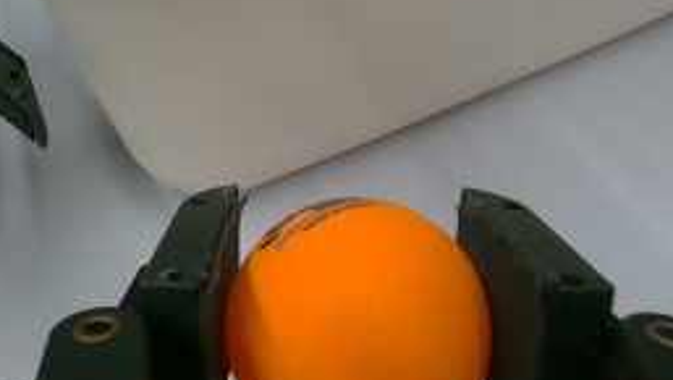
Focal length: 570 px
| farther from viewpoint the point at (430, 171) vs the point at (401, 365) | The point at (430, 171) |
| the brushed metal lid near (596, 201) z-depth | No brushed metal lid visible |
